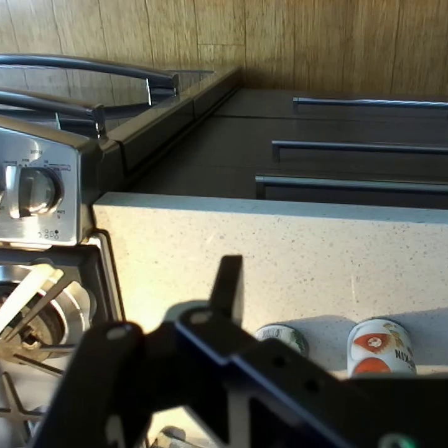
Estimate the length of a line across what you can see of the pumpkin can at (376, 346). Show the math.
True size ~ 6.8 cm
Opposite edges: (347, 347), (410, 345)
Size in the image = sqrt((410 - 347)**2 + (347 - 345)**2) = 63 px
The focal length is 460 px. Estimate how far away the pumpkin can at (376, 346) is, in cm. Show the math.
Distance = focal length * true size / size in the image = 460 * 6.8 / 63 = 49.7 cm
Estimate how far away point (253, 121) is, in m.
0.899
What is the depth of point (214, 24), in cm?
122.4
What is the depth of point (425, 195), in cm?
52.5
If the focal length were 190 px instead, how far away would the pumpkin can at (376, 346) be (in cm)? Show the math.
Distance = focal length * true size / size in the image = 190 * 6.8 / 63 = 20.5 cm
